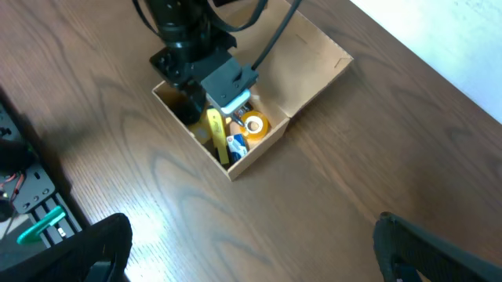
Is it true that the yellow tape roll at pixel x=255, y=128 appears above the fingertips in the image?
Yes.

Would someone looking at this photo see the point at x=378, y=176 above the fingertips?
Yes.

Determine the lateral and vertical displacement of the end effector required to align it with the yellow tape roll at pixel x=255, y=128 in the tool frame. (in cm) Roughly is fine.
You'd move 1 centimeter to the right and 12 centimeters down.

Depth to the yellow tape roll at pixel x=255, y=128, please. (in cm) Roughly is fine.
Its depth is about 50 centimeters.

